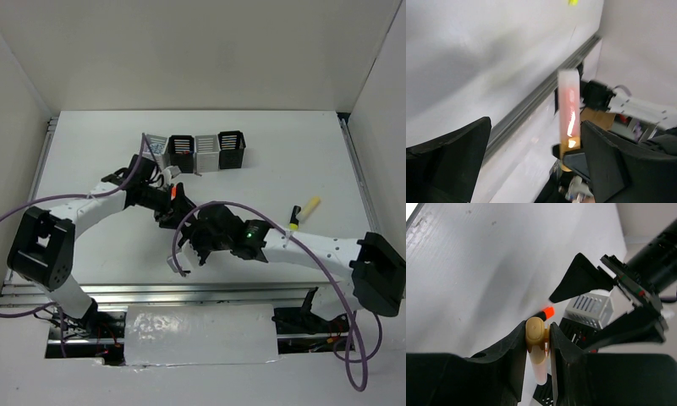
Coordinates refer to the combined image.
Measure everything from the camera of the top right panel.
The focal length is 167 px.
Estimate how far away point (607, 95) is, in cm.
49.5
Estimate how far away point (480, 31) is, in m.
0.229
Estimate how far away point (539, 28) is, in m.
0.336
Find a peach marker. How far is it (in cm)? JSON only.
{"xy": [569, 111], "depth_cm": 19.3}
